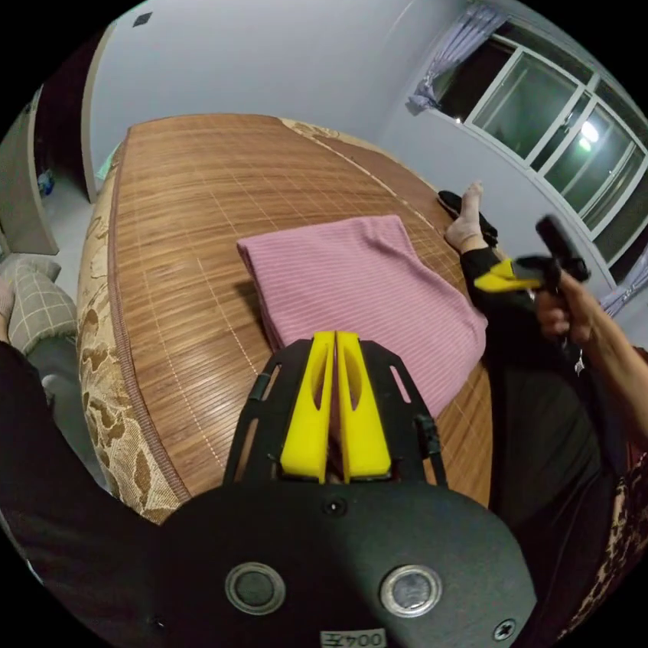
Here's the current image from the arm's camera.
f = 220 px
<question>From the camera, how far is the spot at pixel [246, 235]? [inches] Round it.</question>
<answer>13 inches</answer>
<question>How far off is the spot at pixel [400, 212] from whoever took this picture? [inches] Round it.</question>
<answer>24 inches</answer>
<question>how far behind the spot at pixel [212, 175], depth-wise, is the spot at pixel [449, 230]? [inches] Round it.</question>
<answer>11 inches</answer>
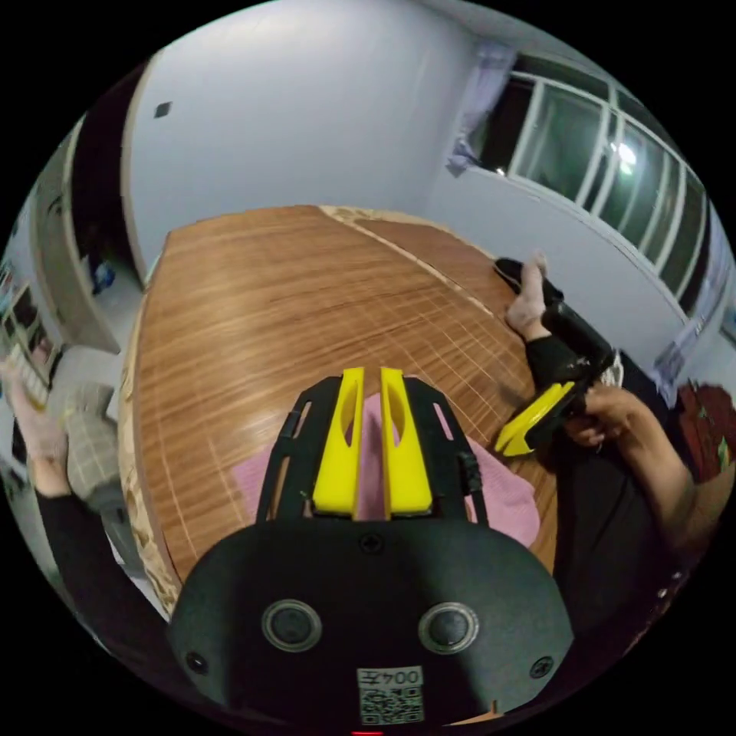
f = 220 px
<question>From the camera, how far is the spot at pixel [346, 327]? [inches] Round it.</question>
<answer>16 inches</answer>
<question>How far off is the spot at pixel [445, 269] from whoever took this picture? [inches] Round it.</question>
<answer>29 inches</answer>
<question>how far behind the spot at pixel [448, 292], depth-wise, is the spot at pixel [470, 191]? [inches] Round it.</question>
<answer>37 inches</answer>
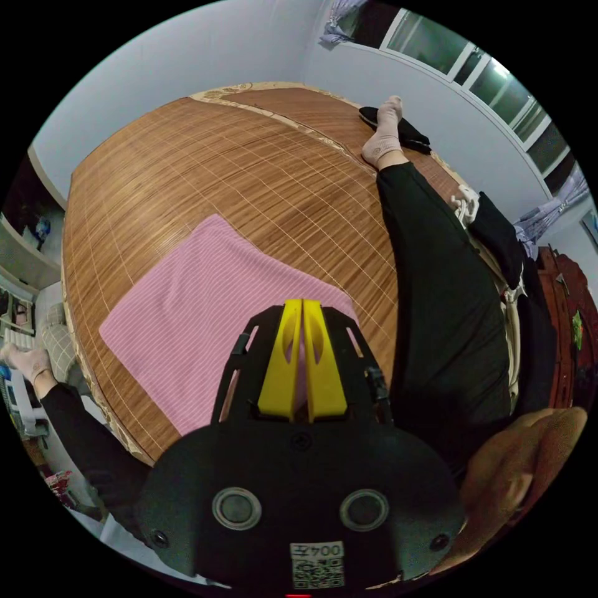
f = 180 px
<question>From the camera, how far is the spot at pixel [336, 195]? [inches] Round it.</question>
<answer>14 inches</answer>
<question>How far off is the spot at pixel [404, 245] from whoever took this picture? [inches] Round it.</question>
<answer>12 inches</answer>
